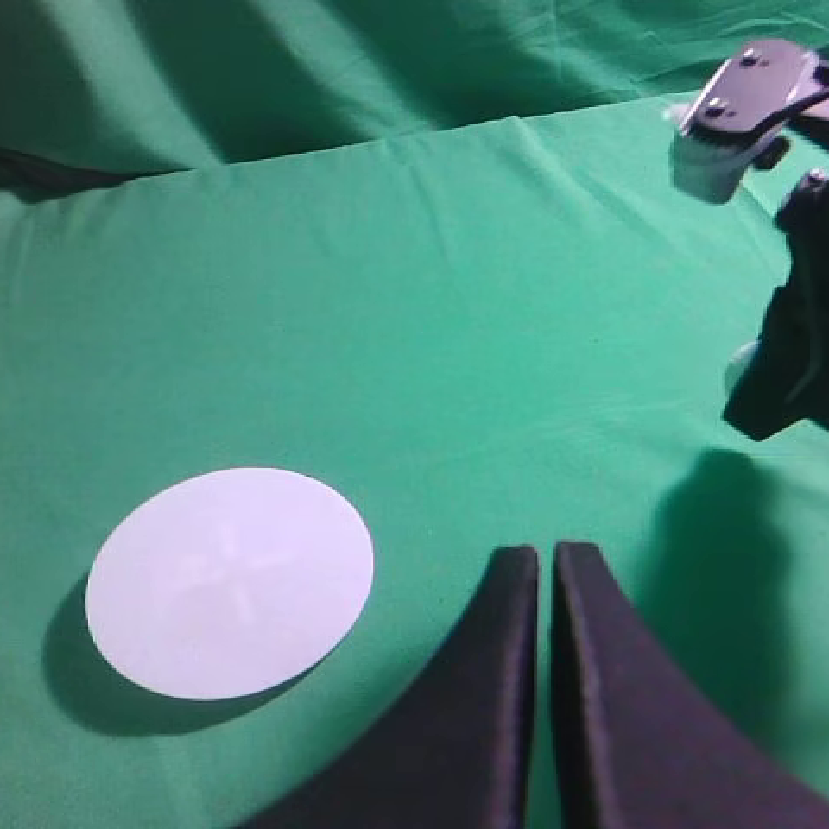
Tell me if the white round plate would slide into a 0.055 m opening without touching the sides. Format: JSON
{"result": false}
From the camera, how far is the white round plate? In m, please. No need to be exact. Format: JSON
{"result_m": 0.37}
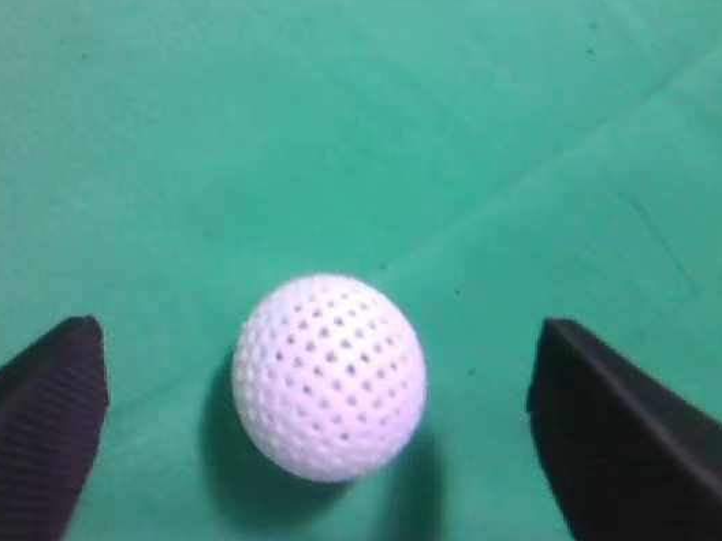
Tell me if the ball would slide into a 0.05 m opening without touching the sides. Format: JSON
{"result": true}
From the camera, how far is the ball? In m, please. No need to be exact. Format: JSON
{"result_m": 0.12}
